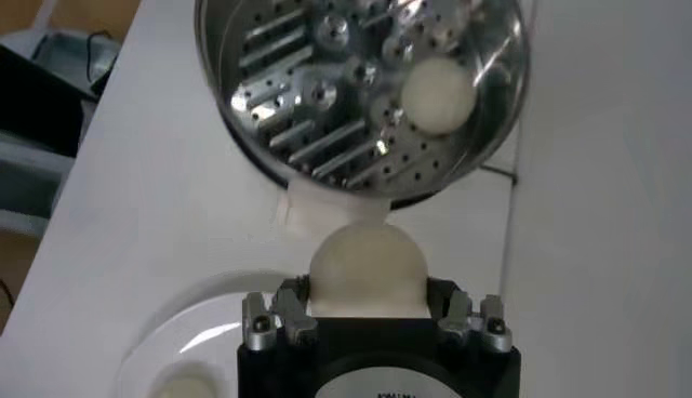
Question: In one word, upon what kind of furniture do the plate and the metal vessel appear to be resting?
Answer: Table

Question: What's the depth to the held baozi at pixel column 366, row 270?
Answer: Depth: 22.8 centimetres.

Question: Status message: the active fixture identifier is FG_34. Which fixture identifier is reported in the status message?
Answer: The identifier is FG_34.

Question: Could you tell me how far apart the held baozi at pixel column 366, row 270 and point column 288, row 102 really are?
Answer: ~20.1 centimetres

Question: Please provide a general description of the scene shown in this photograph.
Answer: A black and metallic gripper holds a pale, rounded item above a light-coloured surface. Ahead of it is a shiny metal steamer with a perforated base, which contains another pale, round item. A white plate with a further pale item on it is partly visible at the lower left.

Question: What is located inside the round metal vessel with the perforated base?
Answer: A pale, round item resembling a bun is inside the metal vessel.

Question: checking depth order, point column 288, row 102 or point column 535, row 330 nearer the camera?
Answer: The nearer one is point column 288, row 102.

